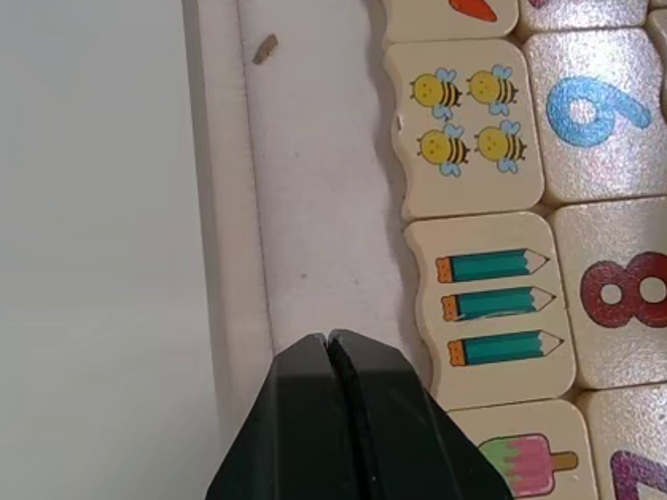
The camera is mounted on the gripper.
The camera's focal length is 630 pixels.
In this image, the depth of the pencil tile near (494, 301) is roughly 117 mm.
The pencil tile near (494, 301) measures 28 mm across.
